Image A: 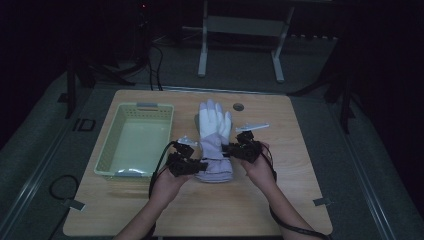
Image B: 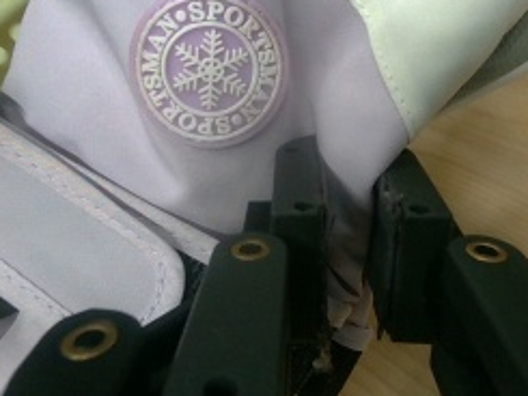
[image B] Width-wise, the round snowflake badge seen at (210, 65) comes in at 28mm.
